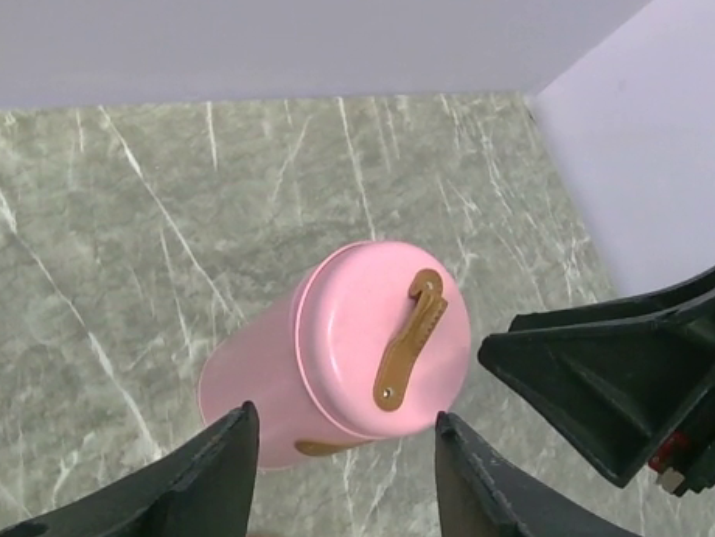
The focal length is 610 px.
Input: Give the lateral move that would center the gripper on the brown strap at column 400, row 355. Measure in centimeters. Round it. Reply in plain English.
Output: The side-to-side move that centers the gripper on the brown strap at column 400, row 355 is 2 centimeters to the right.
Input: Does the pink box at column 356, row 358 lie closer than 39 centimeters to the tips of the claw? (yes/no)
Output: yes
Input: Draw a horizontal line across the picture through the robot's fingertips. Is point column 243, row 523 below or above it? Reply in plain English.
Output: Point column 243, row 523 appears below the robot's fingertips in the picture.
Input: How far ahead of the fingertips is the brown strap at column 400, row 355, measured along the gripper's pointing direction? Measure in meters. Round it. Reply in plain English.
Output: The along-axis distance from the fingertips to the brown strap at column 400, row 355 works out to 0.12 meters.
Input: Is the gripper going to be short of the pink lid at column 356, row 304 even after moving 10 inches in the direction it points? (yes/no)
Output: no
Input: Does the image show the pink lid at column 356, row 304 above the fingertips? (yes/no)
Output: Yes.
